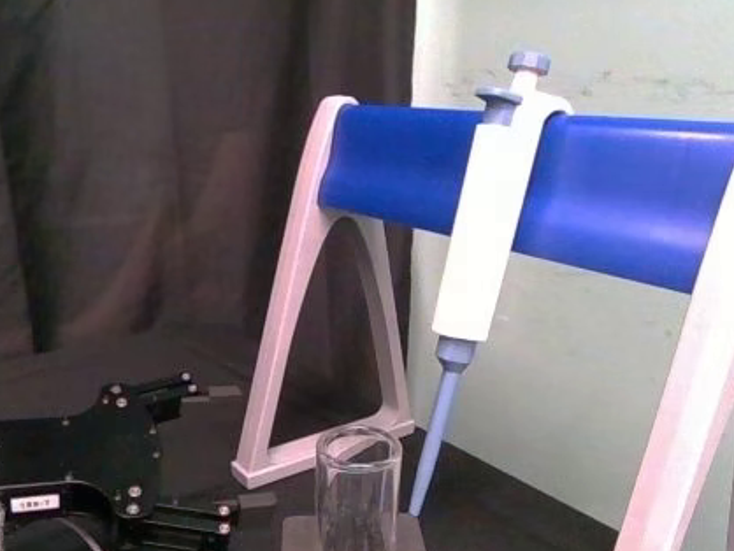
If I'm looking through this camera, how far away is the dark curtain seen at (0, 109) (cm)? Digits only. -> 64.0
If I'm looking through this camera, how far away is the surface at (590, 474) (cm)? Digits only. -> 84.8
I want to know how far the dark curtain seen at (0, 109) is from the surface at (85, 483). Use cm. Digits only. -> 47.8
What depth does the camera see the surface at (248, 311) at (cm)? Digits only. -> 86.3
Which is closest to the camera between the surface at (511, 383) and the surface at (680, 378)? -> surface at (680, 378)
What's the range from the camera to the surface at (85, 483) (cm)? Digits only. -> 30.2
